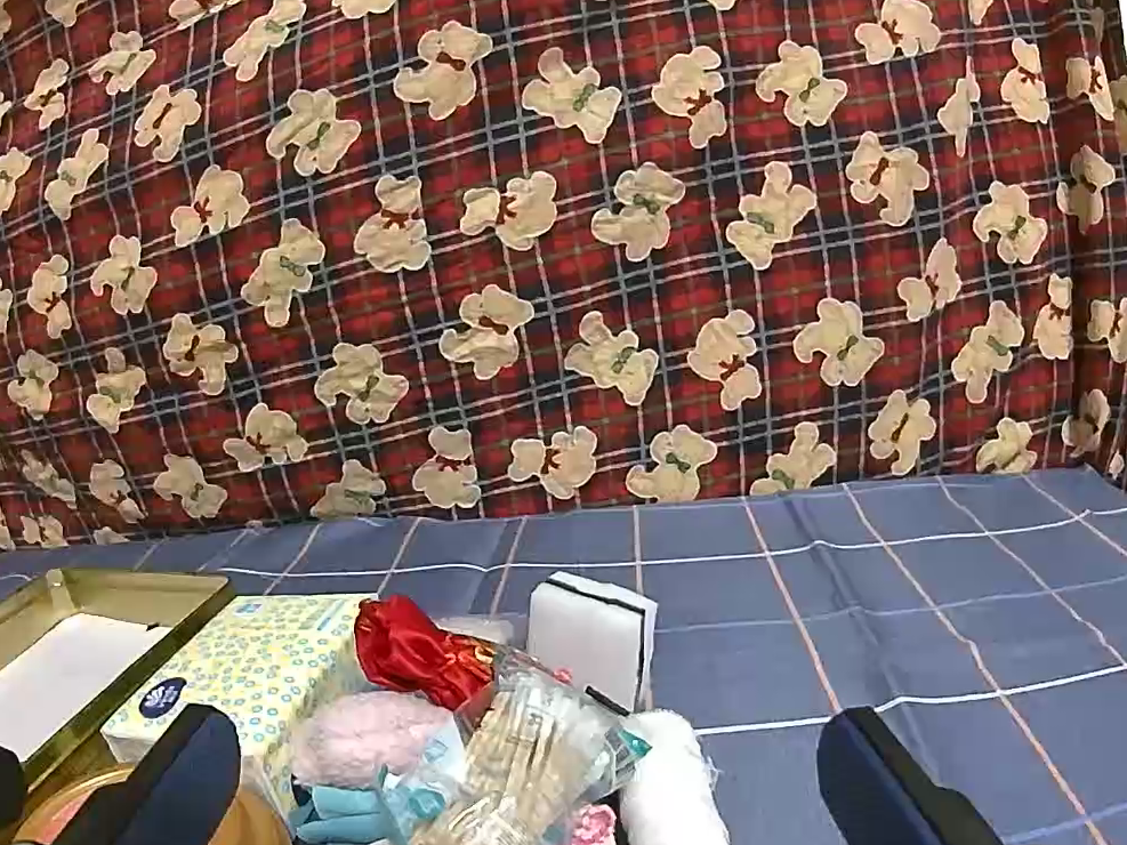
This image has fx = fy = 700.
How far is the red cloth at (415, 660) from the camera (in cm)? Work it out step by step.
True size ≈ 2.8 cm
Endpoints: (398, 690), (436, 626)
Size in pixels = √((436 - 398)² + (690 - 626)²) = 74 px
Distance = focal length × true size / size in pixels = 700 × 2.8 / 74 = 26.5 cm
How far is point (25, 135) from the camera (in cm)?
47.6
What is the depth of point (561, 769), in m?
0.206
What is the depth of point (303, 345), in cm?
53.4
